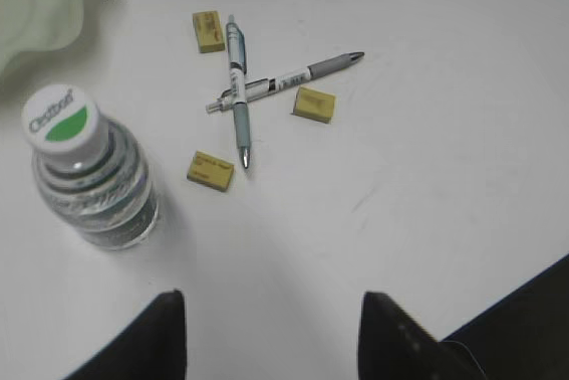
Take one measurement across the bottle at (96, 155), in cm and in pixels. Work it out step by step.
Physical size: about 5.7 cm
Endpoints: (51, 209), (122, 126)
Size in pixels = sqrt((122 - 51)^2 + (209 - 126)^2) = 109 px
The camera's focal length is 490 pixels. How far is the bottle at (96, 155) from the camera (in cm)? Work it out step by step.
Distance from the camera = focal length * physical size / size in pixels = 490 * 5.7 / 109 = 25.6 cm
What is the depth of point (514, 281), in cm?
39.6
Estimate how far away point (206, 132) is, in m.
0.398
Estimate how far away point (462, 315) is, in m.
0.383
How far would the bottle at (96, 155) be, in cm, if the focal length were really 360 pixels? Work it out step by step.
Distance from the camera = focal length * physical size / size in pixels = 360 * 5.7 / 109 = 18.8 cm
